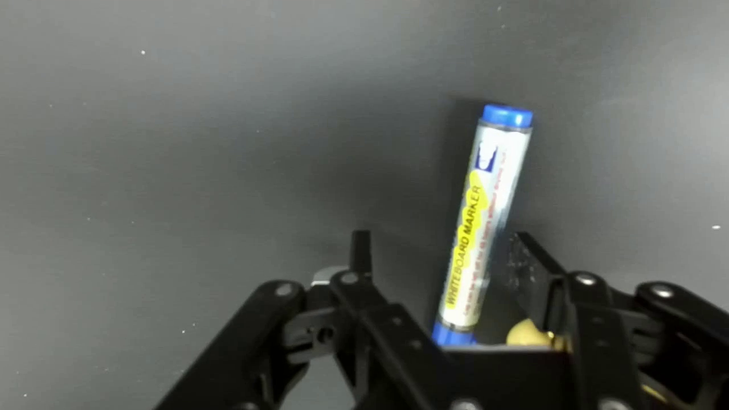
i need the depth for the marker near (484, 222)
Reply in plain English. From the viewpoint of this photo, the marker near (484, 222) is 0.157 m away.
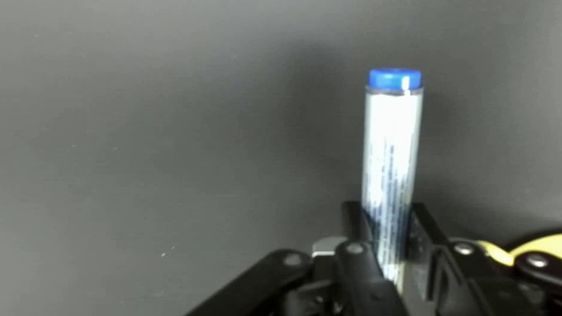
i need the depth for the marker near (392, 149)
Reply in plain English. From the viewpoint of this photo, the marker near (392, 149) is 0.145 m away.
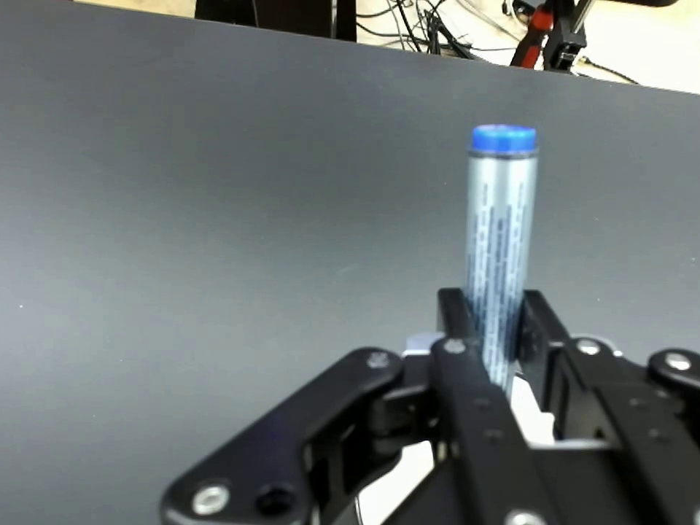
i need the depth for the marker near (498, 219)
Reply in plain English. From the viewpoint of this photo, the marker near (498, 219) is 0.149 m away.
